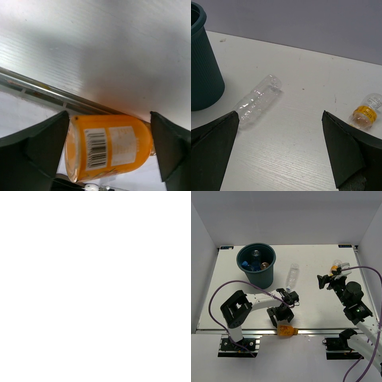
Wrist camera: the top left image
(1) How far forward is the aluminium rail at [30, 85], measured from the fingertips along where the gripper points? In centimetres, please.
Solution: 3.4
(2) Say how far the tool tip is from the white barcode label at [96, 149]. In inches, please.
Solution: 1.3
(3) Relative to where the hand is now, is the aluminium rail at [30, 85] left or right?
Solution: left
